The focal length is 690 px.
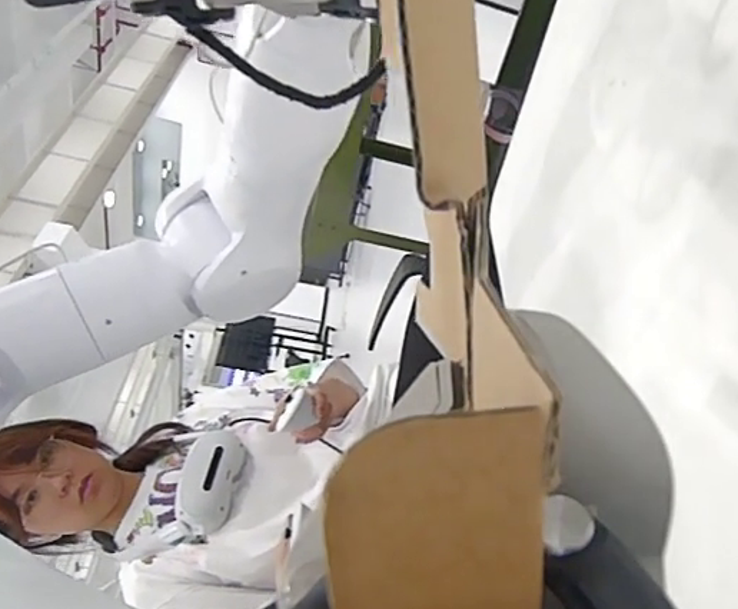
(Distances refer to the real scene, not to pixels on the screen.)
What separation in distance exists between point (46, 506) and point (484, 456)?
1058mm

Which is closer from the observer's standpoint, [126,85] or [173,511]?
[173,511]

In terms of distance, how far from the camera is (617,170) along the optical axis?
1.421 feet

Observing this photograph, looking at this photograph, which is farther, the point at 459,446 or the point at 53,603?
the point at 53,603

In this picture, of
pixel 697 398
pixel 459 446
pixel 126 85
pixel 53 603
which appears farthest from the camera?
pixel 126 85

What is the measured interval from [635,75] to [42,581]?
51.2cm

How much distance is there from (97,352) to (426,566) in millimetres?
548

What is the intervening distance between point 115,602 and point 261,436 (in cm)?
56.2

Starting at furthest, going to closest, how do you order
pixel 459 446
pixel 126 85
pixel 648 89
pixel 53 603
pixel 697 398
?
pixel 126 85, pixel 53 603, pixel 648 89, pixel 697 398, pixel 459 446

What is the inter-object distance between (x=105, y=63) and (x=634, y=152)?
24.153 feet

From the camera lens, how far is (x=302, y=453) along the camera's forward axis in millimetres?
1053

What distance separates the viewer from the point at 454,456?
7.3cm

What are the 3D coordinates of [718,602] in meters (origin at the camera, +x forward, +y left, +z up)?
(0.263, -0.149, -0.128)

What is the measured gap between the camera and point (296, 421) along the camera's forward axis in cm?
106.8

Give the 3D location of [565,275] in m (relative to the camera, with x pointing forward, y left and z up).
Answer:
(0.502, -0.146, 0.025)

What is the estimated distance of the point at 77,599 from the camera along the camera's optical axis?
48.9 cm

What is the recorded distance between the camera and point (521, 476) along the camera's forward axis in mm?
72

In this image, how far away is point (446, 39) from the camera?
9.9cm

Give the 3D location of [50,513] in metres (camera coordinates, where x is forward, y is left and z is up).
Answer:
(0.995, 0.434, -0.285)

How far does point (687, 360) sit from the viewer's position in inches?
12.53

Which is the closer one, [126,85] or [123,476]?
[123,476]

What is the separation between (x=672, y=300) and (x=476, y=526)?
1.005 ft

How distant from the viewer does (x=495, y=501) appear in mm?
73
